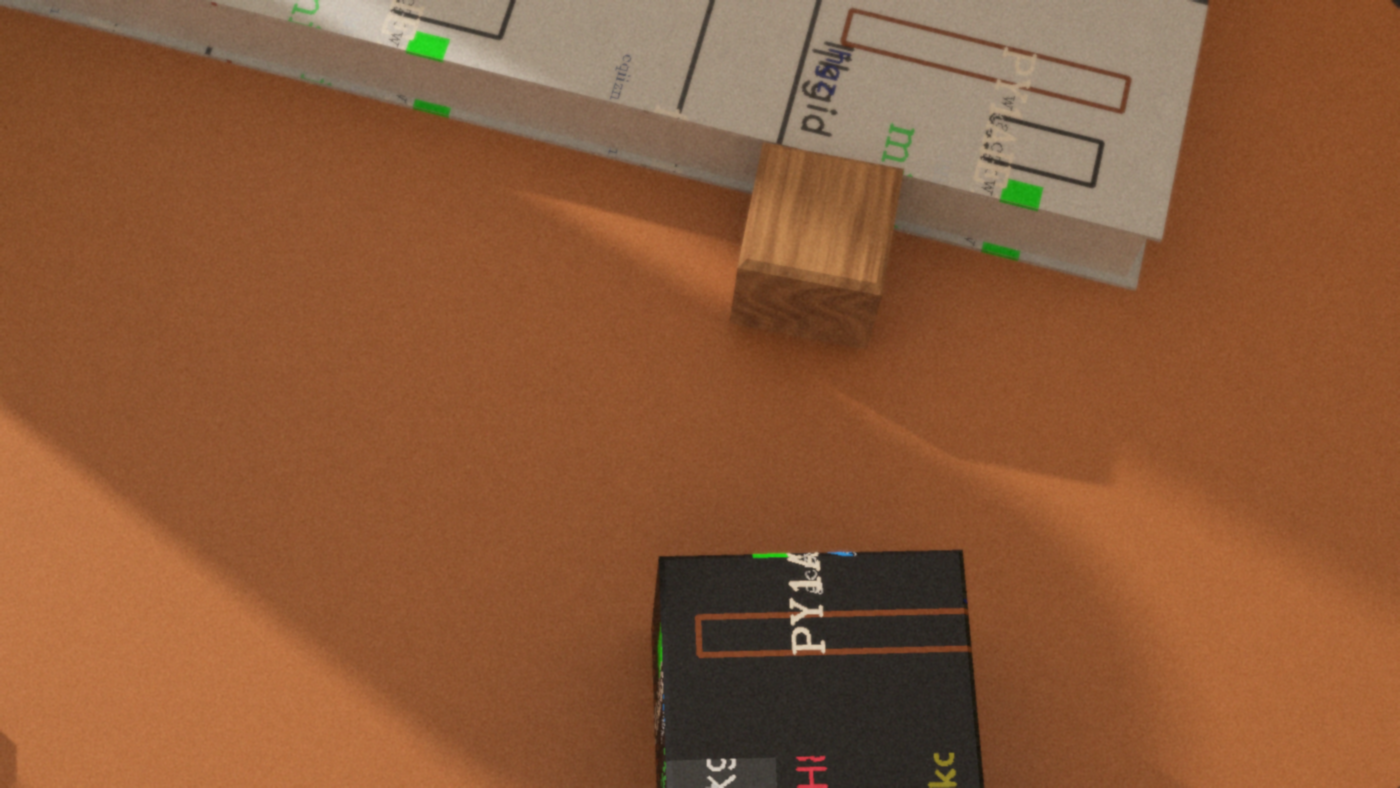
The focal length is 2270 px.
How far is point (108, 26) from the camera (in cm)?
38.5
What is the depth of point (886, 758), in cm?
30.7
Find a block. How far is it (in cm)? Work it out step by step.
Position in the image: (816, 245)
Edges: (799, 336), (833, 155)
Size in pixels = sqrt((833 - 799)^2 + (336 - 155)^2) = 184 px
Real size ≈ 3.0 cm
Distance = focal length * real size / size in pixels = 2270 * 3.0 / 184 = 37.0 cm
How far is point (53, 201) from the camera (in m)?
0.37
